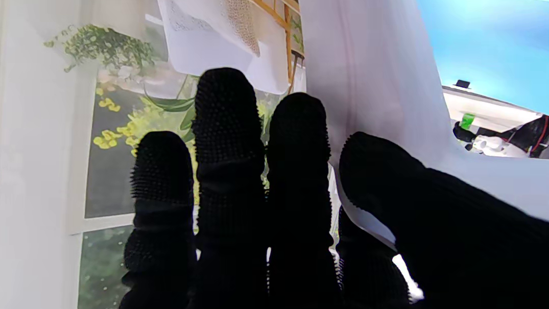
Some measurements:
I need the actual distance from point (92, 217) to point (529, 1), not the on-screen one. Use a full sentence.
A string stretched from point (92, 217) to point (529, 1) would measure 0.615 meters.
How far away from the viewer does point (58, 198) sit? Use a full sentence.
Point (58, 198) has a depth from the camera of 0.353 meters.
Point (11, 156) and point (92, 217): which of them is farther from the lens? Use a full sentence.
Checking point (11, 156) against point (92, 217), the farther from the camera turns out to be point (92, 217).
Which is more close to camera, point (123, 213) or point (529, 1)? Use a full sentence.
Point (123, 213) and point (529, 1) differ in depth, and the closer of them is point (529, 1).
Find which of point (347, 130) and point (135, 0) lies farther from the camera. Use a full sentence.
Seen from the camera, of point (347, 130) and point (135, 0) the further one is point (135, 0).
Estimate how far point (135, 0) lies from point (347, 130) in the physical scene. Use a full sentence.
The distance of point (347, 130) from point (135, 0) is about 0.383 meters.
